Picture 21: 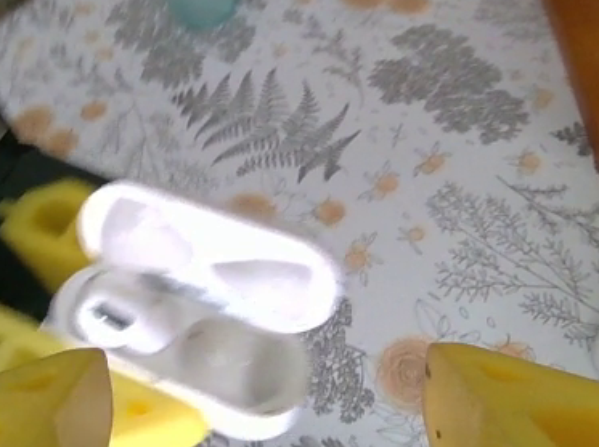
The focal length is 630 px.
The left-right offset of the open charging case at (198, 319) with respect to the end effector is 1.5 centimeters to the left.
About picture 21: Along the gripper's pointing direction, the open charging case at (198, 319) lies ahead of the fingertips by 3.9 centimeters.
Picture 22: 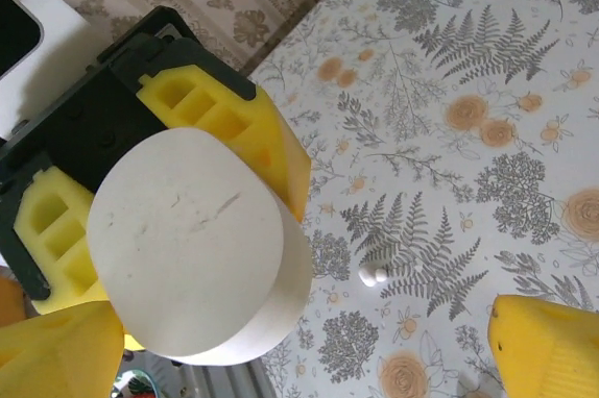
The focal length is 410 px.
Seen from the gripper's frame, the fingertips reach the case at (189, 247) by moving 2.6 centimeters to the left, 1.8 centimeters up and 0.3 centimeters forward.
